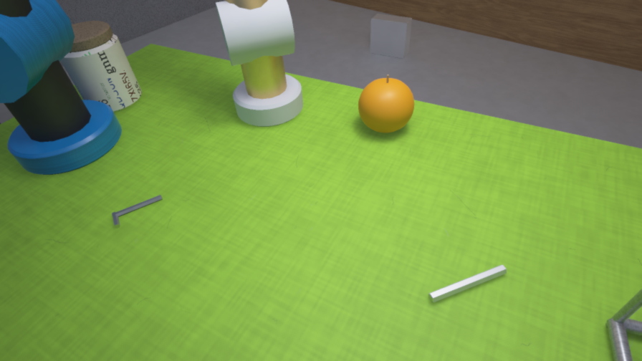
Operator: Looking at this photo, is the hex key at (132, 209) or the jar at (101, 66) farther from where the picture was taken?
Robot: jar
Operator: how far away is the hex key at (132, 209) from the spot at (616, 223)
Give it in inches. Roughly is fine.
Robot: 20
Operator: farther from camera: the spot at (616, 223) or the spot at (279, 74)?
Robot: spot at (279, 74)
